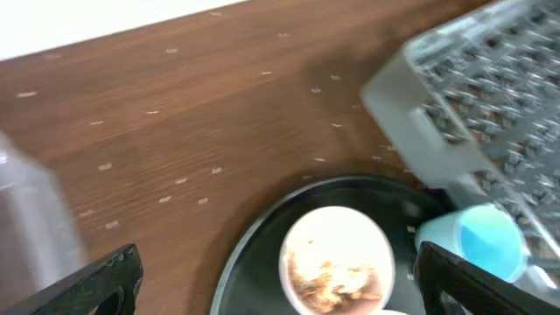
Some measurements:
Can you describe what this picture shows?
A blurry close view over a brown wooden surface shows a white dish with pale and brown contents and a light blue cup by a round black tray, with a grey holed rack at the upper right and gripper fingers in the lower corners.
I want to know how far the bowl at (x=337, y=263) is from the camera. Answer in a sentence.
The bowl at (x=337, y=263) lies at roughly 31.6 cm from the camera.
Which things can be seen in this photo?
A wooden surface, a round black tray or plate, a round white dish, a light blue cup, a grey rack-like object with holes, a clear object at the left, and dark gripper fingers.
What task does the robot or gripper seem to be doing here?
Handling dishes on a table
